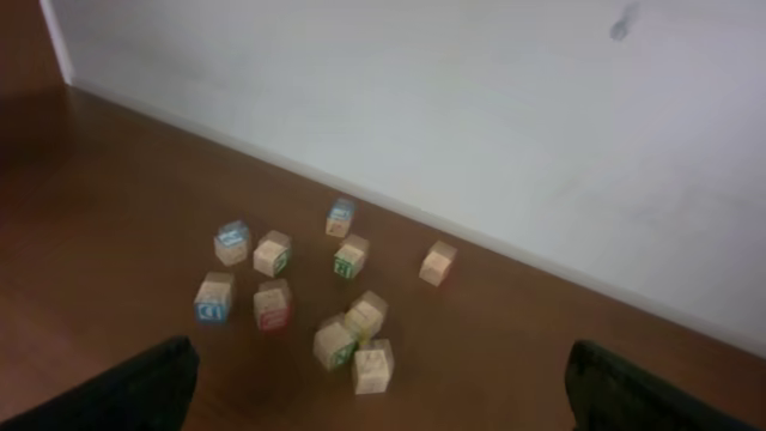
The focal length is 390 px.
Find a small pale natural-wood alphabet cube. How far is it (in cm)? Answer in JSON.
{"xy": [272, 252], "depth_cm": 49.0}
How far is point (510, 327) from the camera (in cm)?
49.0
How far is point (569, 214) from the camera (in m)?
0.55
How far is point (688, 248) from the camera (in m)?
0.50
